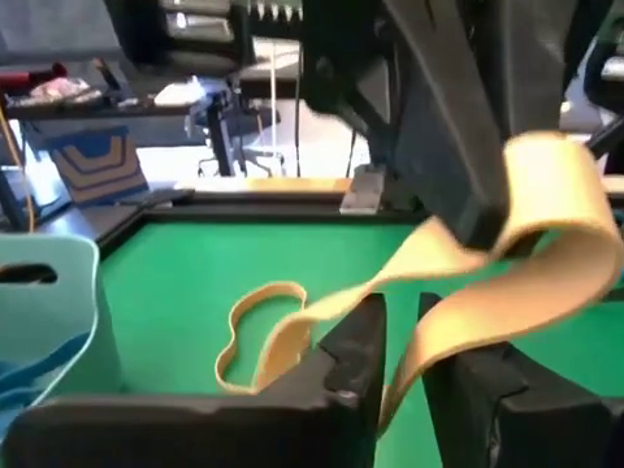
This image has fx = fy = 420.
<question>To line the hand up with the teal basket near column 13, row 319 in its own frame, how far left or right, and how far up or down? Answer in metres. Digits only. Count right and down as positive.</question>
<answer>-0.286, 0.115</answer>
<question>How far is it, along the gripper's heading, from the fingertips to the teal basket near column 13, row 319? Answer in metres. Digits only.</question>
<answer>0.187</answer>
